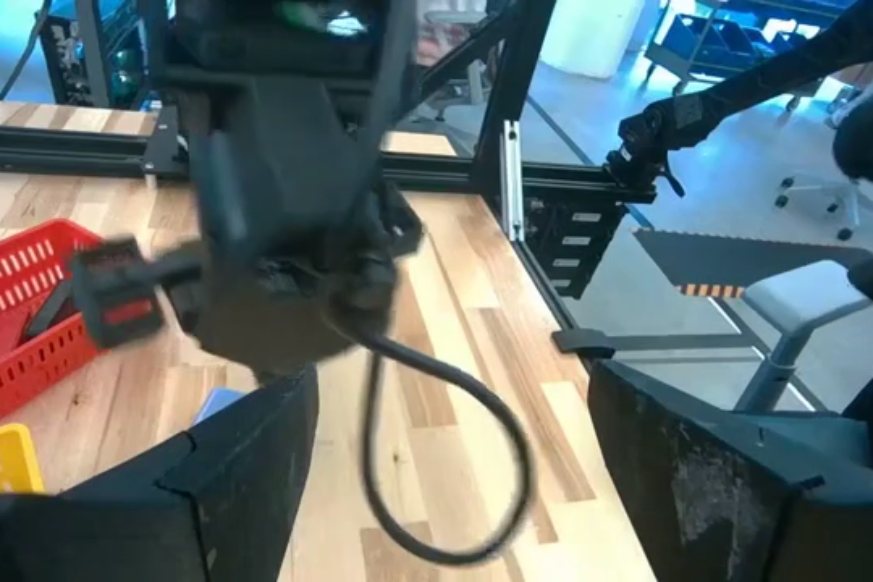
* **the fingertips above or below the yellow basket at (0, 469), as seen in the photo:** Above.
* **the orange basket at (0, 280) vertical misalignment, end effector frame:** Down: 7.0 cm.
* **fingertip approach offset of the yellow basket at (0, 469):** 14.2 cm.
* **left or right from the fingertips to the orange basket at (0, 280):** Left.
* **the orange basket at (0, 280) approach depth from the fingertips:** 28.3 cm.
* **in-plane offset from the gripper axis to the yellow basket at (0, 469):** Left: 24.1 cm, then down: 13.5 cm.
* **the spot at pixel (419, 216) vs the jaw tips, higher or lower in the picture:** Higher.
